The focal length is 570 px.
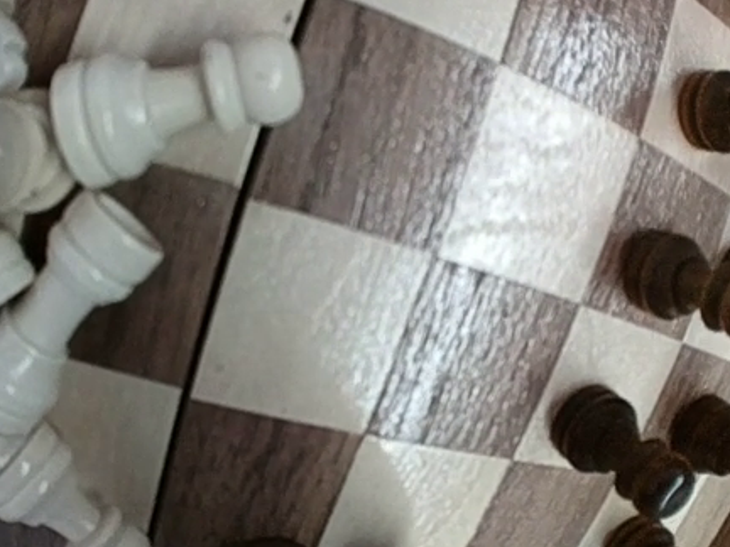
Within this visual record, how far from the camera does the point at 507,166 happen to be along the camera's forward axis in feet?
0.275

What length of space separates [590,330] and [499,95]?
0.044 meters

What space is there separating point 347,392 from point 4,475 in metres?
0.052

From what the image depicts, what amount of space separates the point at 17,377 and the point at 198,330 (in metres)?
0.027

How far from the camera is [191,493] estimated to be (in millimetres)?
83

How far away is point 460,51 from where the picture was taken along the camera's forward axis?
78 mm

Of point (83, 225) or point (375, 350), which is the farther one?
point (375, 350)

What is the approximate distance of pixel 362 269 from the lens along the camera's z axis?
82 mm

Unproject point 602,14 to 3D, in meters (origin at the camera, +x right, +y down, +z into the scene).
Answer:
(0.039, -0.043, 0.082)

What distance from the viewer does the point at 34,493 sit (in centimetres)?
6.4

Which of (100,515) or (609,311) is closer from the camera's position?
(100,515)

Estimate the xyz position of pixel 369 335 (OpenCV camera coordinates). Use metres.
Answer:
(0.001, 0.009, 0.085)

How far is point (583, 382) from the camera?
9.8cm

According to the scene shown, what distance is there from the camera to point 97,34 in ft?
0.214

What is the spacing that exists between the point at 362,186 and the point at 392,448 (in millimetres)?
43

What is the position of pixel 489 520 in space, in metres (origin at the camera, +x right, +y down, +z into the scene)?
(0.024, 0.047, 0.101)

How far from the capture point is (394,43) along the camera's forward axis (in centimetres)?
7.5

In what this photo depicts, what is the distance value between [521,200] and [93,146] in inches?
2.41

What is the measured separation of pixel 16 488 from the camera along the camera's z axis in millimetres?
63

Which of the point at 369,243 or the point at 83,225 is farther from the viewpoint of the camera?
the point at 369,243
